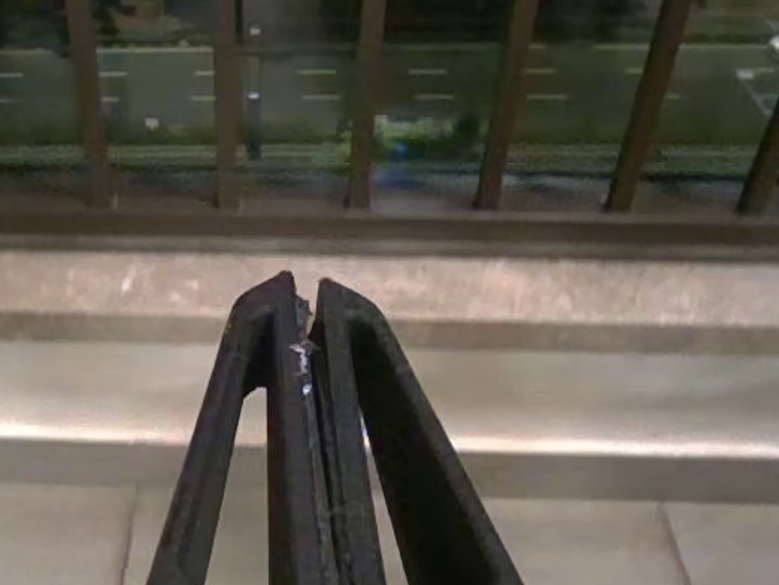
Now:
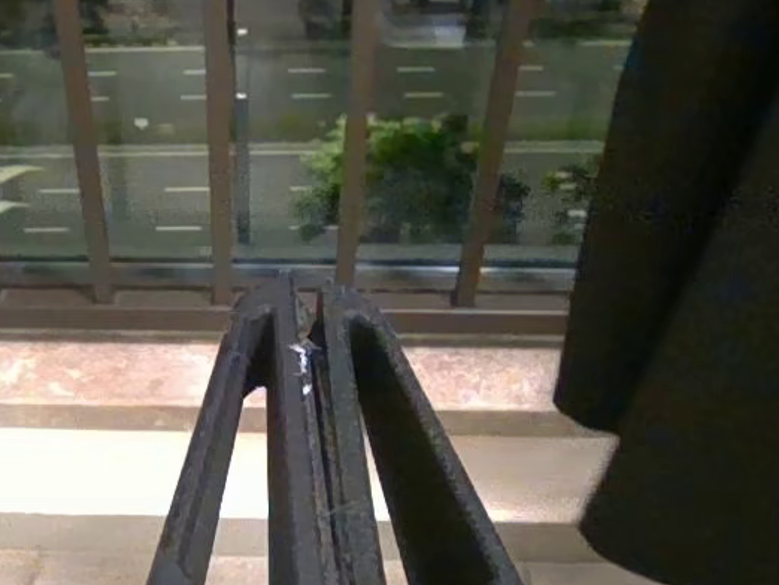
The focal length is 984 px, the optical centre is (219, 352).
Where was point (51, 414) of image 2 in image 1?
[171, 325]
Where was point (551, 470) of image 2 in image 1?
[696, 396]
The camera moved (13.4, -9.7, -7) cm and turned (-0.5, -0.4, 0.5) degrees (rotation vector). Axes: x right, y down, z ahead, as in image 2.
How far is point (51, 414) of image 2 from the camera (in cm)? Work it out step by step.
In image 1: (171, 325)
Lens distortion: small
Corrected for the turn = (171, 325) rotated by (0.5, 0.4, -0.5) degrees = (178, 317)
Shift in x = 178 − 51 = 127 px
Pixels from centre = 178 − 219 = -41 px
Depth = (focal length × move right − pixels from centre × move ahead) ÷ shift = (984 × 13.4 − (-41) × (-7)) ÷ 127 = (13185.6 − 287) ÷ 127 = 12898.6 ÷ 127 = 101.6 cm
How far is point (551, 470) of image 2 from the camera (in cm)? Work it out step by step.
In image 1: (696, 396)
Lens distortion: small
Corrected for the turn = (696, 396) rotated by (0.5, 0.4, -0.5) degrees = (705, 383)
Shift in x = 705 − 551 = 154 px
Pixels from centre = 705 − 219 = 486 px
Depth = (focal length × move right − pixels from centre × move ahead) ÷ shift = (984 × 13.4 − 486 × (-7)) ÷ 154 = (13185.6 − (-3402)) ÷ 154 = 16587.6 ÷ 154 = 107.7 cm
